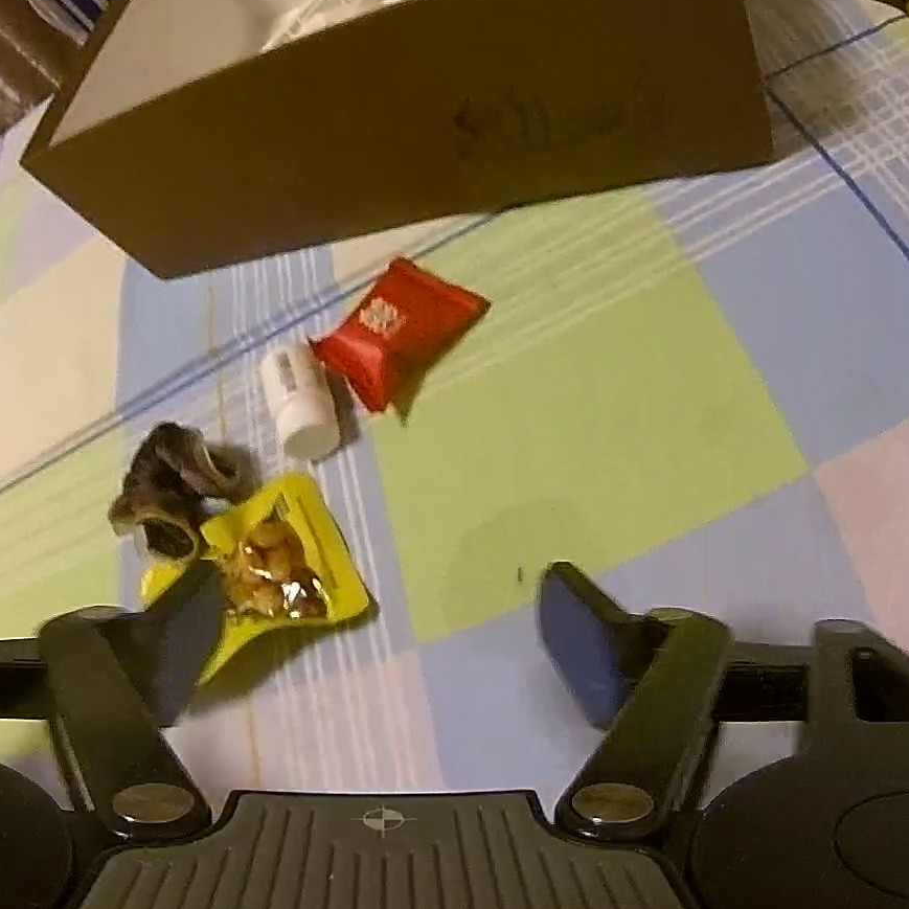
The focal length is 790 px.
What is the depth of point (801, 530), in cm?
22.0
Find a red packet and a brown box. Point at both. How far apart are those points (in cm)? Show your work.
Red packet: pixel (410, 315), depth ≈ 32.2 cm
Brown box: pixel (601, 65), depth ≈ 26.1 cm
Offset in the image plane ≈ 11.1 cm
Depth offset = 32.2 - 26.1 = 6.1 cm
Total distance = √(offset in the image plane² + depth offset²) = √(11.1² + 6.1²) = 12.7 cm
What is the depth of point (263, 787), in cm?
26.9
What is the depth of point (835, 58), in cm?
29.3
